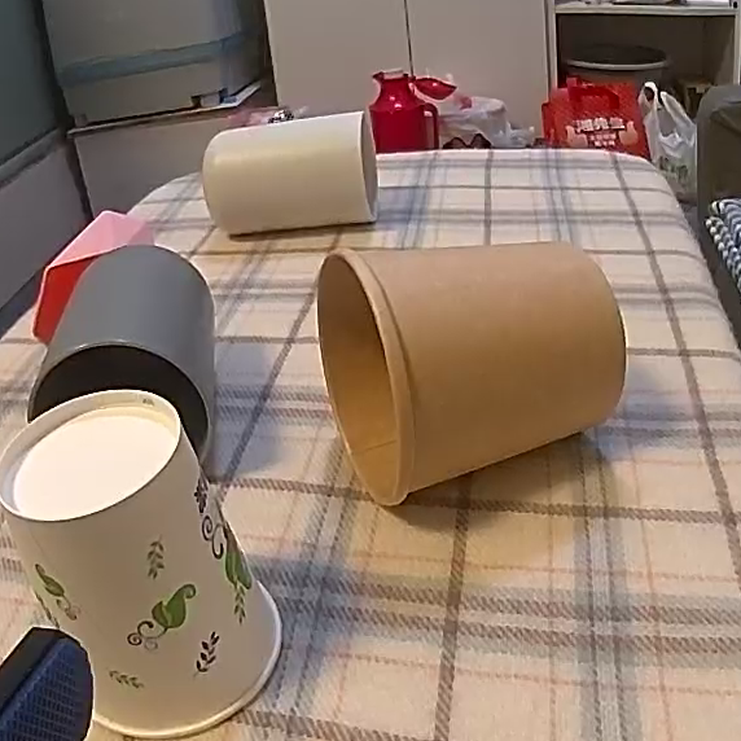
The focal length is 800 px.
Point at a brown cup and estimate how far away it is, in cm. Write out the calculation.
Location: (460, 360)
Edge pixels: (431, 249), (513, 455)
Size in the image = √((513 - 431)² + (455 - 249)²) = 222 px
Physical size ≈ 7.4 cm
Depth = focal length · physical size / size in the image = 800 · 7.4 / 222 = 26.7 cm
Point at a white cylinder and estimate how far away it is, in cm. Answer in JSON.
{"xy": [308, 172], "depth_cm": 45.9}
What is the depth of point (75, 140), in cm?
191.3
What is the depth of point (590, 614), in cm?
23.6
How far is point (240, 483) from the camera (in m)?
0.301
